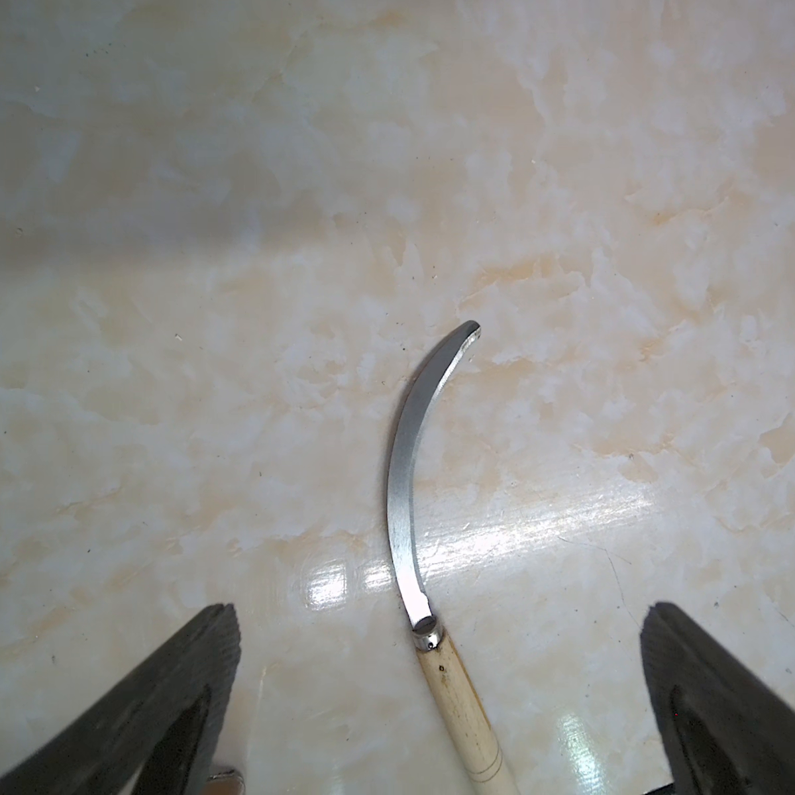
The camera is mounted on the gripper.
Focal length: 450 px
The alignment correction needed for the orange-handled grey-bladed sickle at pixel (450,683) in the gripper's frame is 8 mm right and 159 mm down.
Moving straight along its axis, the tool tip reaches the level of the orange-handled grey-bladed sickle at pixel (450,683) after 84 mm.
